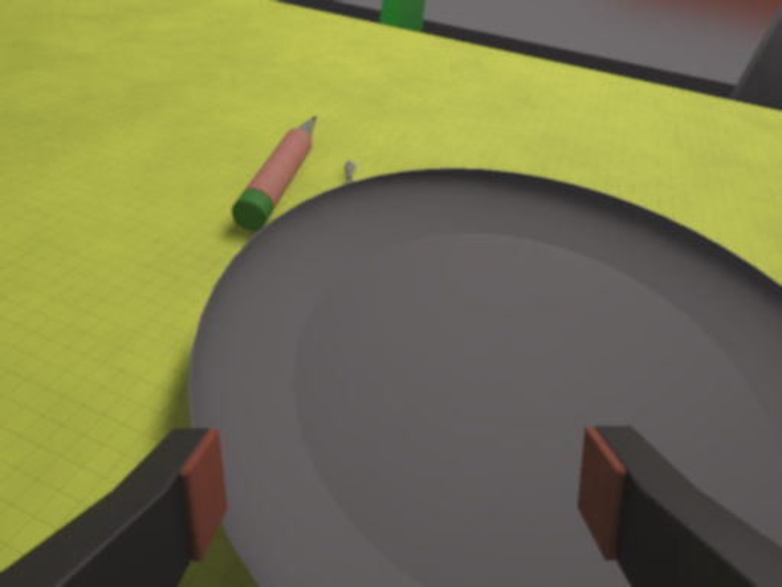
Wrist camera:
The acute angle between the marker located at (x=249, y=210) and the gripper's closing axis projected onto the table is 82°.
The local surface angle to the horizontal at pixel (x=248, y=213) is 89°.
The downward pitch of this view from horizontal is 42°.
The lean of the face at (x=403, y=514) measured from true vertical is 90°.
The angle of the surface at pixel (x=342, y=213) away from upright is 53°.
